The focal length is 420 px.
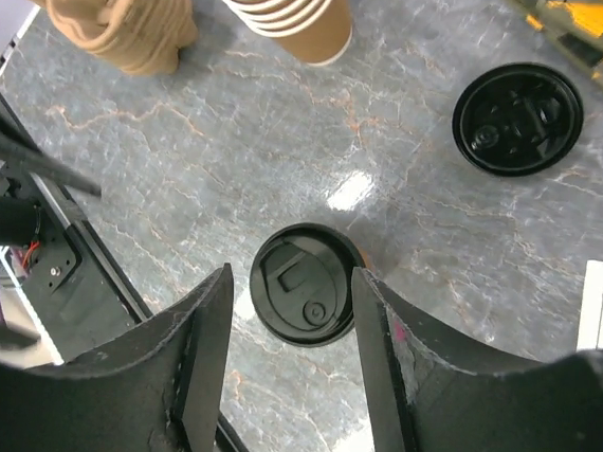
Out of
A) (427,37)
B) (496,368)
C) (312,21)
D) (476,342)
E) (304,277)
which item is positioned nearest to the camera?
(496,368)

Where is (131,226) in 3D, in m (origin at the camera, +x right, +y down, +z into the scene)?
(-0.199, 0.000, 0.481)

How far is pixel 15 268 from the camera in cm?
55.3

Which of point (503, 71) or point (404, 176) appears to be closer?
point (503, 71)

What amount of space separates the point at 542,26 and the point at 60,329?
596 mm

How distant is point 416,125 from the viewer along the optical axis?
36.7 cm

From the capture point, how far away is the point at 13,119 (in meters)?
0.576

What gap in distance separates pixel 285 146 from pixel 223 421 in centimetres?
28.6

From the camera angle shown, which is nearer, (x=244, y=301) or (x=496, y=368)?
(x=496, y=368)

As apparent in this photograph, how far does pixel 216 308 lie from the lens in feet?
0.379

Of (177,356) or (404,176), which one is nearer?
(177,356)

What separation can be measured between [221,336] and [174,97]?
40.9 centimetres

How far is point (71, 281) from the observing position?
1.668 ft

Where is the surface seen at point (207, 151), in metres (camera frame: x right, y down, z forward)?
(-0.102, -0.080, 0.447)

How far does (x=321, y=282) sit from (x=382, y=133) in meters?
0.166

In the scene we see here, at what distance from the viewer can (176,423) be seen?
7.8 centimetres

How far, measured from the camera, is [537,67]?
1.026ft

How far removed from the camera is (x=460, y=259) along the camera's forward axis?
0.346 metres

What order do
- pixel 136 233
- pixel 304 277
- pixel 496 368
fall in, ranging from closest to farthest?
pixel 496 368, pixel 304 277, pixel 136 233

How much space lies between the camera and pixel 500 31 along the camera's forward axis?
345 mm

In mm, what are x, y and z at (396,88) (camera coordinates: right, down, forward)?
(86, -125, 375)

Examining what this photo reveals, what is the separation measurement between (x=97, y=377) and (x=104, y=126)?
1.731 feet

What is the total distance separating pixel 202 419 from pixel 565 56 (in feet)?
1.220
